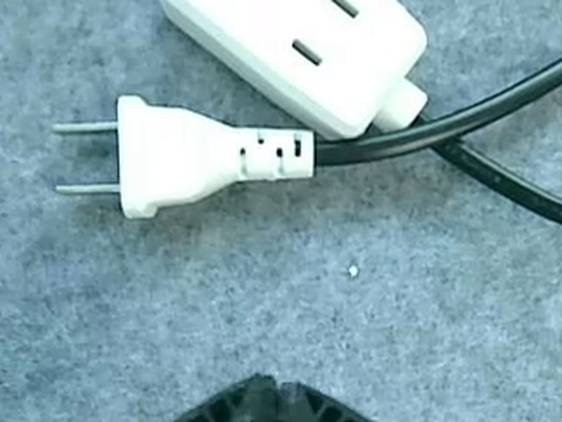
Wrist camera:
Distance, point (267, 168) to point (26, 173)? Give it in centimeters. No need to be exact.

5 centimeters.

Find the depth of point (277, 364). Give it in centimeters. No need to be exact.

17 centimeters.

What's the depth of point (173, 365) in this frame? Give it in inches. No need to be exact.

7 inches.

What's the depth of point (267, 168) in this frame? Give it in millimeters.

160 millimeters.

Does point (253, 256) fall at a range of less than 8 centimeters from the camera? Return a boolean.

False

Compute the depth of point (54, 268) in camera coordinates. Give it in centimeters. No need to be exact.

17 centimeters.

